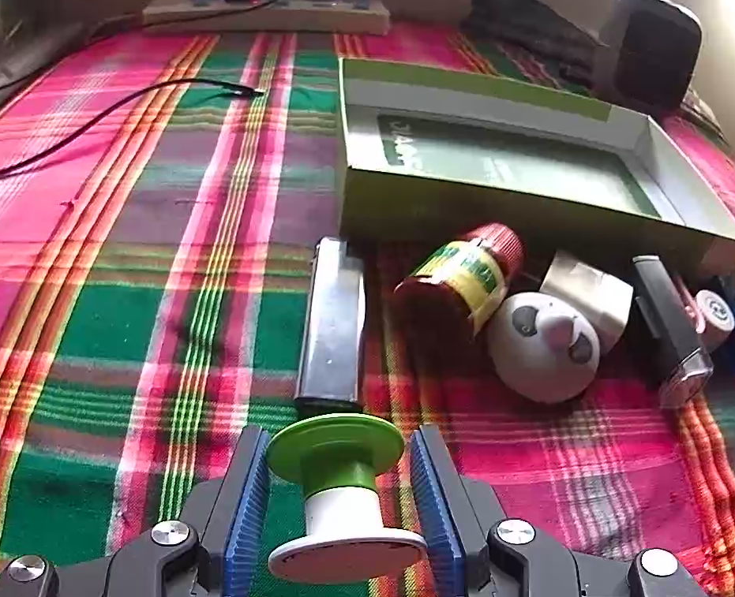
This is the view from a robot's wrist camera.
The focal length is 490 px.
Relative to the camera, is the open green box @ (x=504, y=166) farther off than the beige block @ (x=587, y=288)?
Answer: Yes.
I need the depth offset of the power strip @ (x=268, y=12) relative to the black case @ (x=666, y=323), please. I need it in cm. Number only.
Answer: 24.7
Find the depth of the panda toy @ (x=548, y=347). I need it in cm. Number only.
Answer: 16.5
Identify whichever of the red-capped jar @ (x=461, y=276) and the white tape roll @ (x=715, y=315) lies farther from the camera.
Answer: white tape roll
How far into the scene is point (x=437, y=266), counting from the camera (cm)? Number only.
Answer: 16.4
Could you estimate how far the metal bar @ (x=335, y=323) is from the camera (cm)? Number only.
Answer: 16.9
